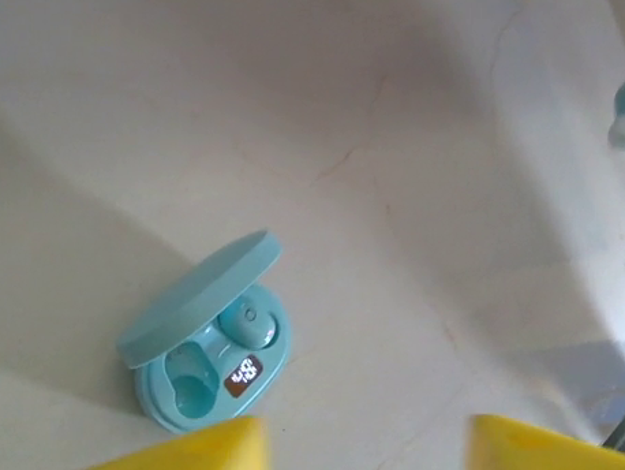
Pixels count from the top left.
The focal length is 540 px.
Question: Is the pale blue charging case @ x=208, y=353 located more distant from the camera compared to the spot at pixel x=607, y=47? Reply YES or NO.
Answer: NO

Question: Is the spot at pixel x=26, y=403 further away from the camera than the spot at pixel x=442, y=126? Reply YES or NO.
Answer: NO

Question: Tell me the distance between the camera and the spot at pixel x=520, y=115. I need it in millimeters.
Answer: 382 millimeters

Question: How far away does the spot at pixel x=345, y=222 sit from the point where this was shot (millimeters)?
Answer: 257 millimeters

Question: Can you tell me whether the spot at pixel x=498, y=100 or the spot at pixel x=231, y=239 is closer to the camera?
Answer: the spot at pixel x=231, y=239

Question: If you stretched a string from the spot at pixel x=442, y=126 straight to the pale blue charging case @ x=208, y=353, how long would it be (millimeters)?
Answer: 208 millimeters

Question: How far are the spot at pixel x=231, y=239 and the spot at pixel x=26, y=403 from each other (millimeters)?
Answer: 89 millimeters

